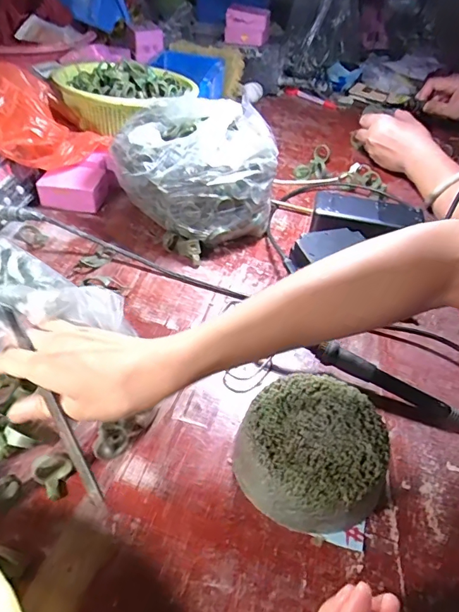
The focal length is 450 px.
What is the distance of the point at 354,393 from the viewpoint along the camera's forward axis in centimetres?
34.5

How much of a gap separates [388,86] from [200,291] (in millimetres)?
761

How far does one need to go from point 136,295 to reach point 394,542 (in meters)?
0.317

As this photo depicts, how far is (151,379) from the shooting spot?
28.2cm

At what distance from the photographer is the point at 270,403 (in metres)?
0.337

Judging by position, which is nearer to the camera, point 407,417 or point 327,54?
point 407,417

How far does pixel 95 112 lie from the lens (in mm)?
593

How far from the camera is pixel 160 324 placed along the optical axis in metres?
0.443

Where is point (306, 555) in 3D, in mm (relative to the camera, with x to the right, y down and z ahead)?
(51, 165, 299)

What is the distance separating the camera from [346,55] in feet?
3.260

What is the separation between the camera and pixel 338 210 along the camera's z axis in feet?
1.727

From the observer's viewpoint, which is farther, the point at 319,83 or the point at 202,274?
the point at 319,83

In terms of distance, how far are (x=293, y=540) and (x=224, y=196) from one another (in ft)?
1.109

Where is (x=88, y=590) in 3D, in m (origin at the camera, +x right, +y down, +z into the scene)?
(-0.086, 0.173, 0.274)

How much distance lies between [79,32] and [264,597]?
35.07 inches

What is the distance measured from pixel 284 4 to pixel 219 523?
116.5 centimetres

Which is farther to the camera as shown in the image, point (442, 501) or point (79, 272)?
point (79, 272)

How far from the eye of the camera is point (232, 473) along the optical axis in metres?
0.335

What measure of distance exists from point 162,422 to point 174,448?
2.6 centimetres

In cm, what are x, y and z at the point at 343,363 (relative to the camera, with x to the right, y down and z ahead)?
(9.9, 5.0, 39.2)

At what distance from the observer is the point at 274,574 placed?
289mm

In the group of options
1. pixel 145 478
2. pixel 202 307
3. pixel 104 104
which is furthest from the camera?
pixel 104 104

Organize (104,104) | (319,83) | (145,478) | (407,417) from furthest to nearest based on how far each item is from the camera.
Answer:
1. (319,83)
2. (104,104)
3. (407,417)
4. (145,478)
